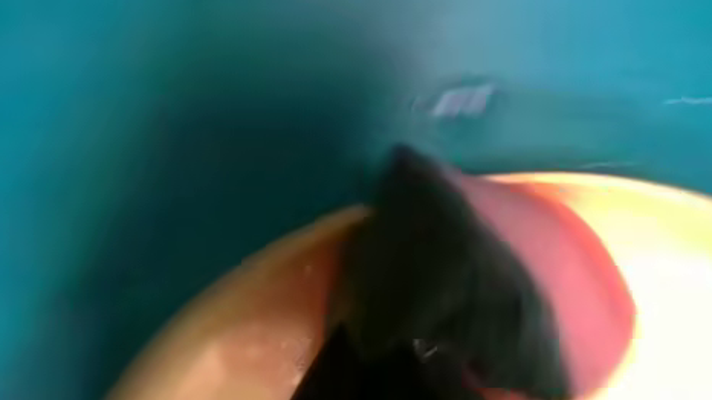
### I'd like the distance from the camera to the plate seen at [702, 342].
Looks like 115mm.

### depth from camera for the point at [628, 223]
Looks like 107mm.

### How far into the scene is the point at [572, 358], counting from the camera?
About 112mm.

